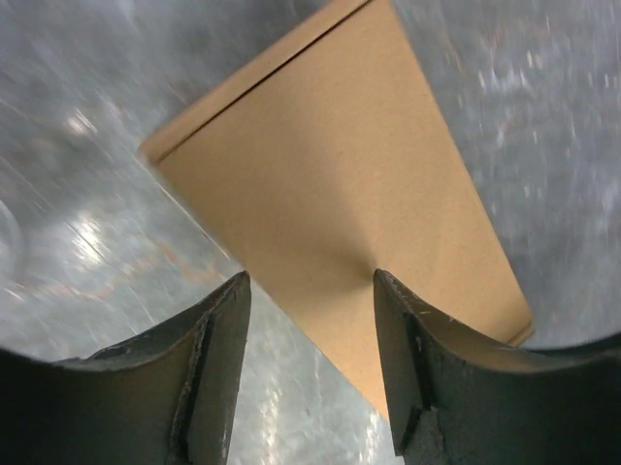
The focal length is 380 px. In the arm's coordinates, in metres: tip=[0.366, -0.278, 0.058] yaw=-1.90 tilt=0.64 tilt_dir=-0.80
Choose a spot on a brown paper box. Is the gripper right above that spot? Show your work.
Brown paper box: at (320, 165)
Where the gripper would land: (309, 282)
Gap right in the image ≈ 0.004 m
Gap up in the image ≈ 0.046 m
Image right, in the arm's axes = (cos(yaw), sin(yaw)) = (cos(-1.90), sin(-1.90)) = (-0.323, -0.946)
Image up, in the arm's axes = (-sin(yaw), cos(yaw)) = (0.946, -0.323)
Move = gap right × image right + gap up × image up = 0.004 × (-0.323, -0.946) + 0.046 × (0.946, -0.323) = (0.042, -0.019) m
New position = tip + move = (0.366, -0.278) + (0.042, -0.019) = (0.408, -0.297) m
Distance to move = √(0.042² + (-0.019)²) = 0.046 m
Lined up (within 0.02 m)? 0.046 ≥ 0.02, so no
